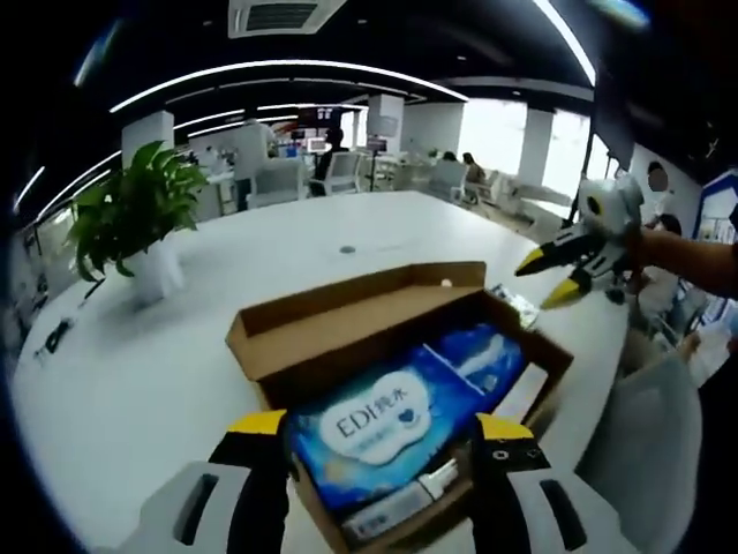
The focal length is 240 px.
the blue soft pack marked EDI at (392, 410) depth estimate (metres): 0.21
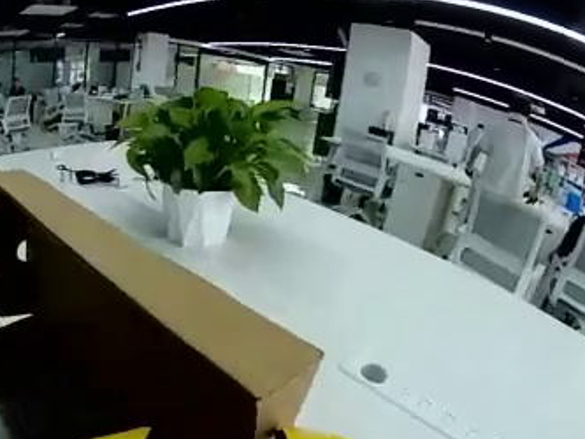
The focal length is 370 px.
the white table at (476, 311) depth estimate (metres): 0.72
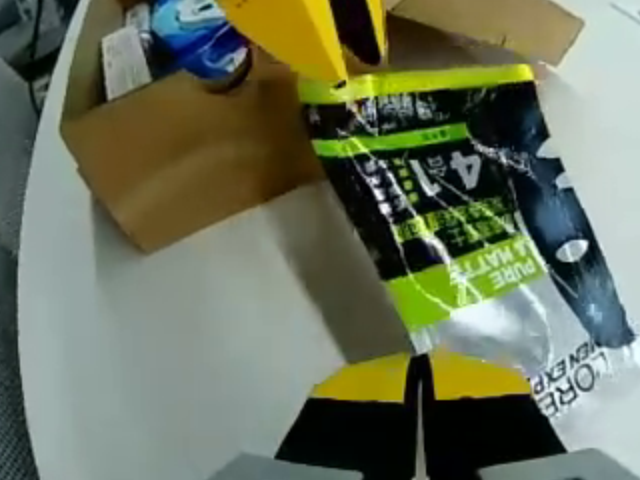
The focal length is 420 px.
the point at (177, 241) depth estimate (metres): 0.23
